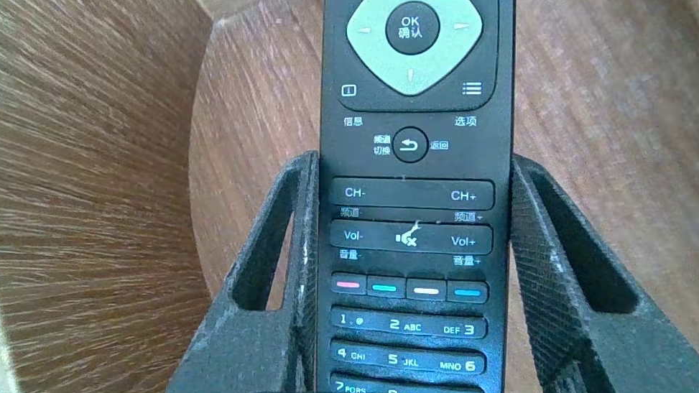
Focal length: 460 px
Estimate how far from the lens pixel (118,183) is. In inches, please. 6.1 inches
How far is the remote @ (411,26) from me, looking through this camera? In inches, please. 4.2 inches
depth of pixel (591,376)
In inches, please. 2.7 inches
